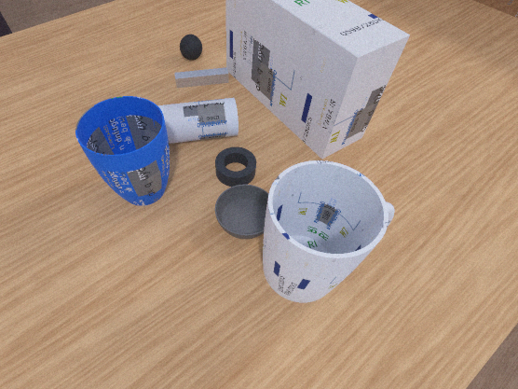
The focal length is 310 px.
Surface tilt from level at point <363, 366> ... 0°
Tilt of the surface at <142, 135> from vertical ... 8°
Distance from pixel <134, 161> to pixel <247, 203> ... 15 cm
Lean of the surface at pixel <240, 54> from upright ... 0°
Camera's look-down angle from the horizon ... 53°
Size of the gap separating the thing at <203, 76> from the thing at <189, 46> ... 4 cm
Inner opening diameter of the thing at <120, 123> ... 9 cm
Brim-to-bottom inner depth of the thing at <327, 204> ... 11 cm
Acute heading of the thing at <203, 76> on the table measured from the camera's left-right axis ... 12°
